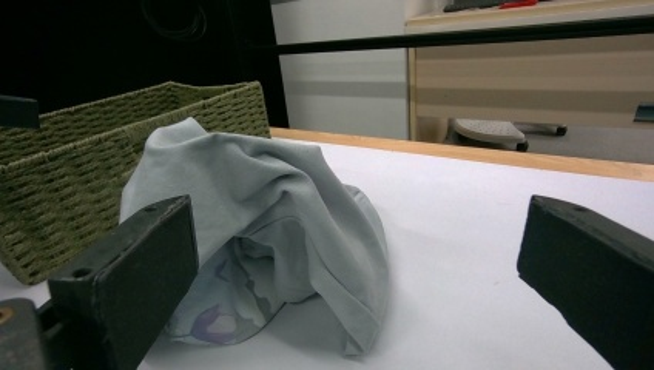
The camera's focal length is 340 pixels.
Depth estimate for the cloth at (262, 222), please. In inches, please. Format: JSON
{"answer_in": 8.8}
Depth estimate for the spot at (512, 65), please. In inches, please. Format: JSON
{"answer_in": 50.9}
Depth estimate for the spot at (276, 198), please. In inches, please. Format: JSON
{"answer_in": 8.4}
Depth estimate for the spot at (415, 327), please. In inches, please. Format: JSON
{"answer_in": 9.3}
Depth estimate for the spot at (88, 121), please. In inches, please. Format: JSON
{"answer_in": 22.2}
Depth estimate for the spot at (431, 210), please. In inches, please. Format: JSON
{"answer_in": 14.4}
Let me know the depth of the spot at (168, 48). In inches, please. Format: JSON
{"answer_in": 58.5}
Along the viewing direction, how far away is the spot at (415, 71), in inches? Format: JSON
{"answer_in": 60.1}
